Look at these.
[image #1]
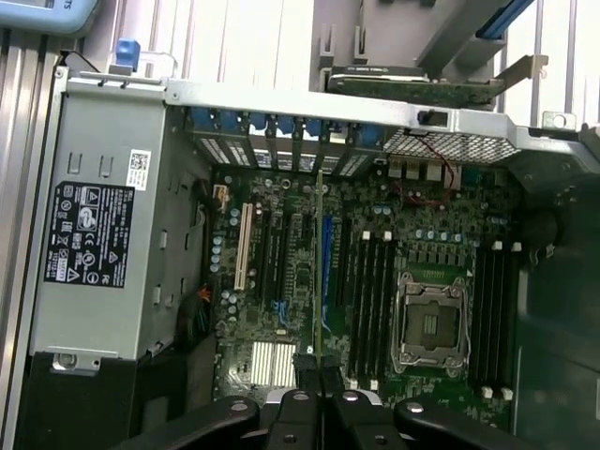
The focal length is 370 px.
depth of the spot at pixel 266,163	359 mm
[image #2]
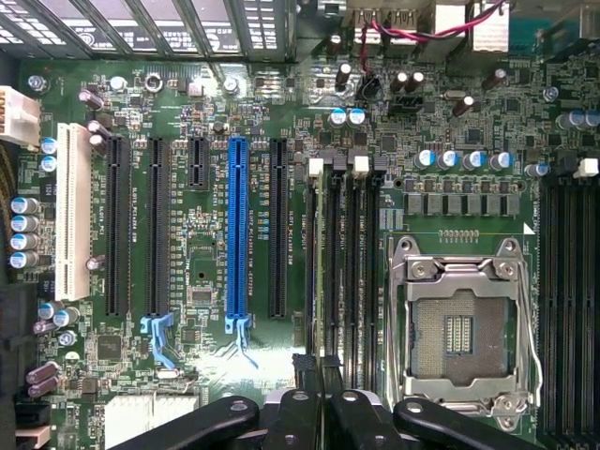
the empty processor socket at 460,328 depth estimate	195 mm
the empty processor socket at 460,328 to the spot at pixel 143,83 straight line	212 mm
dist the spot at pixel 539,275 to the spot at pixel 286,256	138 mm
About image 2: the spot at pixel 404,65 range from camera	197 mm
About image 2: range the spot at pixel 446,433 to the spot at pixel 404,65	177 mm
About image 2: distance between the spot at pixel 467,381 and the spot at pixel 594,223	110 mm
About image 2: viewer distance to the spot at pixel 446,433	85 mm
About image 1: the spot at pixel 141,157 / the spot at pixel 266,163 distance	143 mm
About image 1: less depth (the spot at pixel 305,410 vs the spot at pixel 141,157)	the spot at pixel 305,410
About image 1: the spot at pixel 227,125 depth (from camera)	268 mm
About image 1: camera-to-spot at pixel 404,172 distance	378 mm
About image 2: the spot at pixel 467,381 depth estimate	194 mm
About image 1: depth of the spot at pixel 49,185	230 mm
